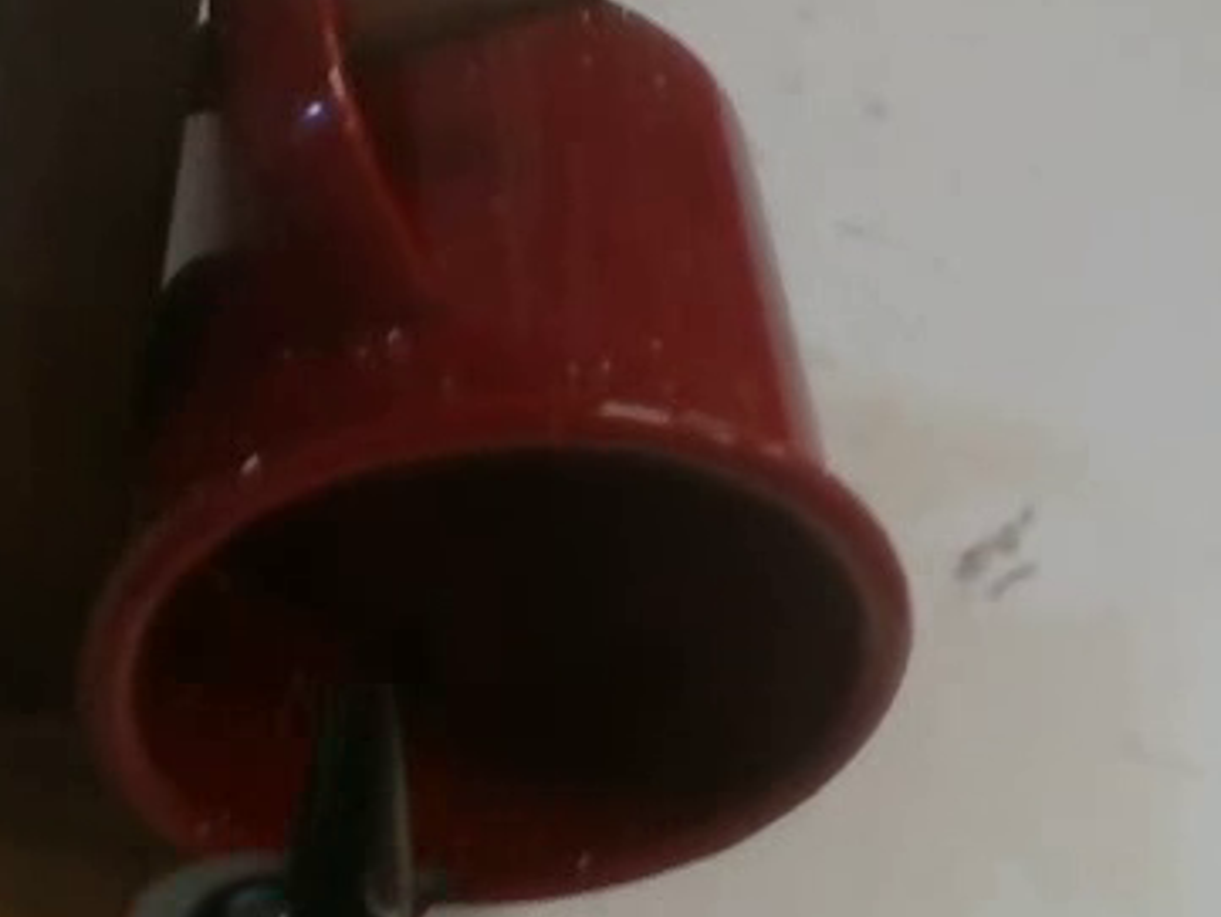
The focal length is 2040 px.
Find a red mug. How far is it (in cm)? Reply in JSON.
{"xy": [624, 563], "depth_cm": 30.5}
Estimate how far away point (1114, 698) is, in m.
0.37
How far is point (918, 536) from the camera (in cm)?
38.7
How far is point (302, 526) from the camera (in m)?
0.31
